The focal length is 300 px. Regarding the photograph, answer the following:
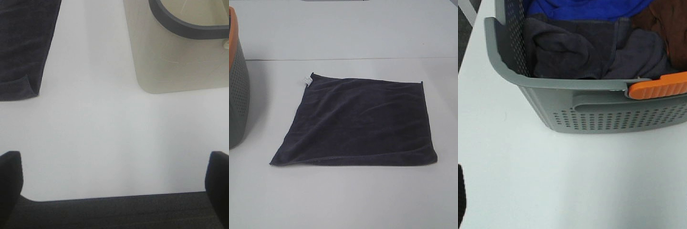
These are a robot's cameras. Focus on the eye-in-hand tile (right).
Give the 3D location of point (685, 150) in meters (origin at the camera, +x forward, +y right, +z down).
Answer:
(0.413, 0.155, 0.049)

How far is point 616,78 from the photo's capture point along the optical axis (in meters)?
0.366

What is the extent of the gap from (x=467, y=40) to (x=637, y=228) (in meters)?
1.142

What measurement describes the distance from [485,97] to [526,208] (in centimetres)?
17.9

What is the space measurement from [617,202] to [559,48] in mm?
218

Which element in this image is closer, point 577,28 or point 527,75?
point 527,75

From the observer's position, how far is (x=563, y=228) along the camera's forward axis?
0.392 meters

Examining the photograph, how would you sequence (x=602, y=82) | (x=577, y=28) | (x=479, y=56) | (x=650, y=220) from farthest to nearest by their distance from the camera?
(x=479, y=56), (x=577, y=28), (x=650, y=220), (x=602, y=82)

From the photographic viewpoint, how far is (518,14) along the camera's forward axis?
39.4 centimetres

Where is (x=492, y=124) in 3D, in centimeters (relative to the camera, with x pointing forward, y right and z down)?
(44.9, -11.9, 1.5)

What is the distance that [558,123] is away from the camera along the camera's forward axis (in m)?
0.373

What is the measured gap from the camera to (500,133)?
0.443 meters

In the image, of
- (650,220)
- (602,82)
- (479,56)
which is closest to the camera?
(602,82)

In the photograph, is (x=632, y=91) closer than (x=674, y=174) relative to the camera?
Yes

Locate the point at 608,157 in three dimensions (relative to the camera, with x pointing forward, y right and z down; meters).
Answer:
(0.418, 0.051, 0.060)

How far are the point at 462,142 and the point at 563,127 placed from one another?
160 mm

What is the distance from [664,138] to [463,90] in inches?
12.26

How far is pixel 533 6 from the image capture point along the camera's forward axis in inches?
17.09

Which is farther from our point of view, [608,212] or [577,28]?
[577,28]

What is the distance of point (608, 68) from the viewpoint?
401mm

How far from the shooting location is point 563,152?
1.397ft

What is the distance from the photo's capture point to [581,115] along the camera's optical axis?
0.340 m

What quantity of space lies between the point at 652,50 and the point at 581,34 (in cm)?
9.8
